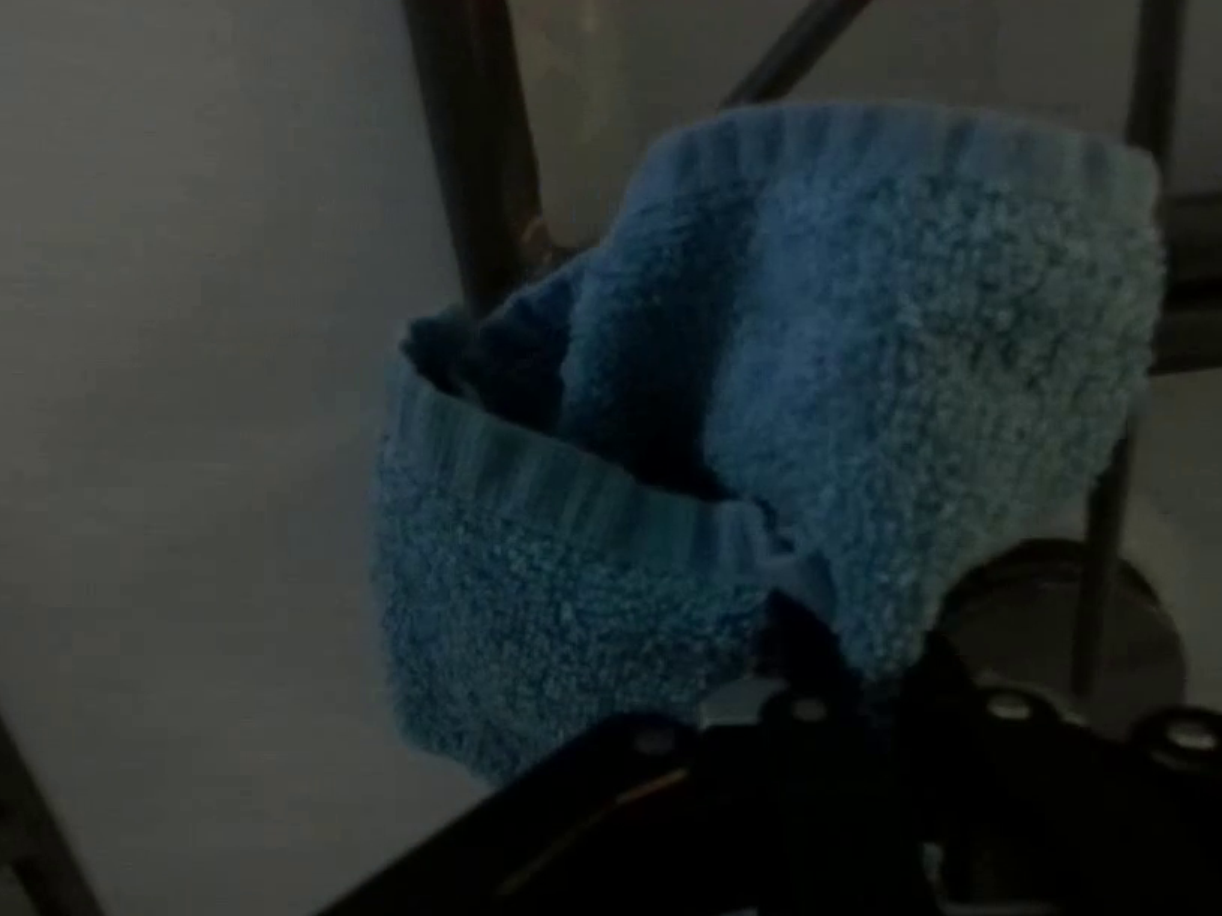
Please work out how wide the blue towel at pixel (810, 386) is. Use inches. 2.5
